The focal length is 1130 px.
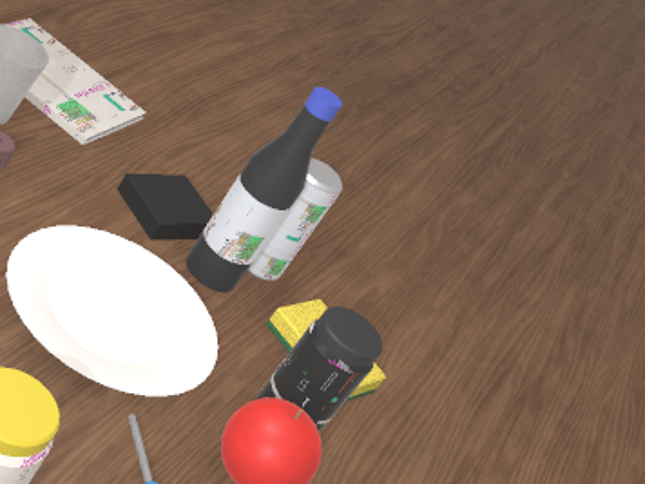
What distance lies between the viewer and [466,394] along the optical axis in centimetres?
124.9

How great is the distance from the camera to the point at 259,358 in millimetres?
1092

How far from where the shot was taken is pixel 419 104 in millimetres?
1833

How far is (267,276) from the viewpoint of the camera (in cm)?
119.1
